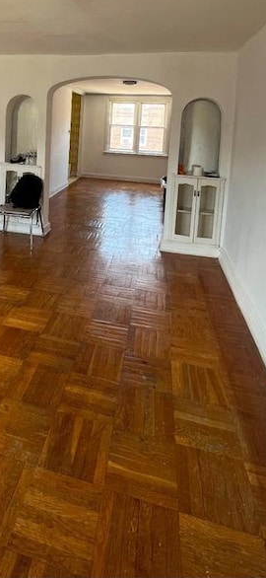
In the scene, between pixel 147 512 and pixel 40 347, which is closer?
pixel 147 512

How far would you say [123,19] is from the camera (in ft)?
8.45

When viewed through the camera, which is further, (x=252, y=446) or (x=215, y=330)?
(x=215, y=330)

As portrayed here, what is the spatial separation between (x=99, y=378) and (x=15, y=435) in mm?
617

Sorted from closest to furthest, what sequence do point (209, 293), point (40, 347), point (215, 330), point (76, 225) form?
point (40, 347)
point (215, 330)
point (209, 293)
point (76, 225)

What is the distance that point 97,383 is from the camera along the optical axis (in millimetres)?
2498

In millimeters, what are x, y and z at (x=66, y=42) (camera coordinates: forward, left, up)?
(3327, 627, 2440)

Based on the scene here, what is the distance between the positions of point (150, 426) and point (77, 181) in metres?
6.77

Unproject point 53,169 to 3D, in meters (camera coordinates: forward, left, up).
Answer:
(6.03, 1.28, 1.95)

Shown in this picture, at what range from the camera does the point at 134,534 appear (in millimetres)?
1757

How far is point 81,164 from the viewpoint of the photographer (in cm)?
867

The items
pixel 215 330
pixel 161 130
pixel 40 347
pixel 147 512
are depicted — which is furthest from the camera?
pixel 161 130

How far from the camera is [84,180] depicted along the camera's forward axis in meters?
8.37

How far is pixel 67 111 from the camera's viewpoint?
631 centimetres

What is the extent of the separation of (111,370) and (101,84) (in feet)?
20.1

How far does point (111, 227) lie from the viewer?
5474 millimetres

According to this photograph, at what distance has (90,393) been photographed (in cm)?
242

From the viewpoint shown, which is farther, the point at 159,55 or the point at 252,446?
the point at 159,55

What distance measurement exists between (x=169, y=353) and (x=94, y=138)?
6.84m

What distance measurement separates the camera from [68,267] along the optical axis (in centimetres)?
401

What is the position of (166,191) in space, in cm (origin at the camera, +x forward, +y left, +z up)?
(467, -40, 120)

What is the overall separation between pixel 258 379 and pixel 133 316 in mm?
936

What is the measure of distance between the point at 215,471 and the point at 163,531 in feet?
1.30
